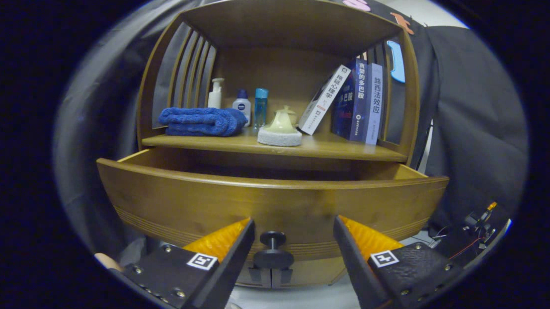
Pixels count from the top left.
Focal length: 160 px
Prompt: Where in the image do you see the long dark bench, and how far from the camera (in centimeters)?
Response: Not in this picture.

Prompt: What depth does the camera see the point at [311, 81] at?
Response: 53.4 cm.

